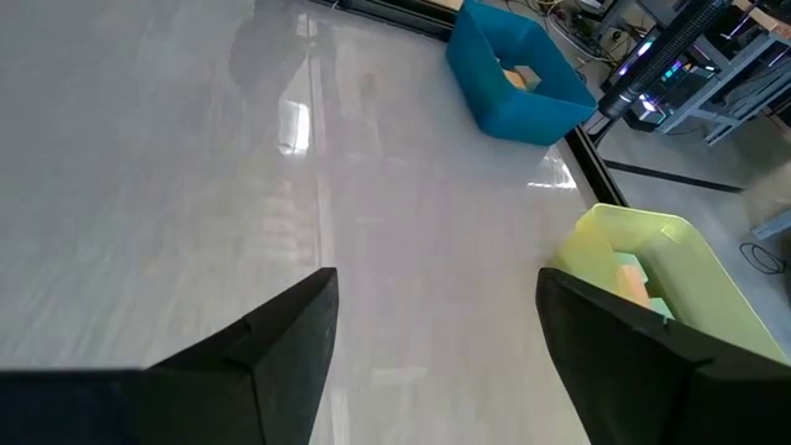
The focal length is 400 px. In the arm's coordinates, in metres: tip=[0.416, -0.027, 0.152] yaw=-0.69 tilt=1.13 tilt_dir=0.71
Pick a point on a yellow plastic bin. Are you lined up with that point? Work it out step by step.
Yellow plastic bin: pixel (690, 282)
Spot straight below the gripper: (314, 434)
Gap right in the picture ~ 0.309 m
Gap up in the picture ~ 0.140 m
Picture right, in the arm's axes = (cos(yaw), sin(yaw)) = (cos(-0.69), sin(-0.69)) = (0.771, -0.637)
Picture up, in the arm's axes = (-sin(yaw), cos(yaw)) = (0.637, 0.771)
Move = gap right * picture right + gap up * picture up = 0.309 * (0.771, -0.637) + 0.140 * (0.637, 0.771) = (0.327, -0.089) m
Target = tip + move = (0.416, -0.027) + (0.327, -0.089) = (0.743, -0.116) m
Length of the move = sqrt(0.327**2 + (-0.089)**2) = 0.339 m
Lined up (within 0.02 m)? 0.339 >= 0.02, so no
